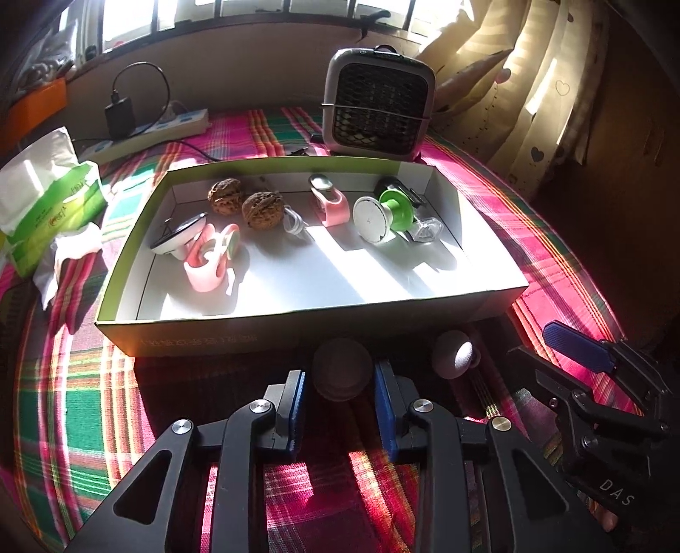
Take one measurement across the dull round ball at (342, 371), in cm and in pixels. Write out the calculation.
Real size ≈ 2.9 cm
Edge pixels: (342, 337), (342, 402)
Size in pixels = 402 − 337 = 65 px
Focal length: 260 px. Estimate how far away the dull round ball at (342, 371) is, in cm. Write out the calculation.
Distance = focal length × real size / size in pixels = 260 × 2.9 / 65 = 11.6 cm
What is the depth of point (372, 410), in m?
0.116
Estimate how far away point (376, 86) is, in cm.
20.4
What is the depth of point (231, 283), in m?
0.147
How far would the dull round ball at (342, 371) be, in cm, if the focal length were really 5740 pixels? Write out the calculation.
Distance = focal length × real size / size in pixels = 5740 × 2.9 / 65 = 256.1 cm
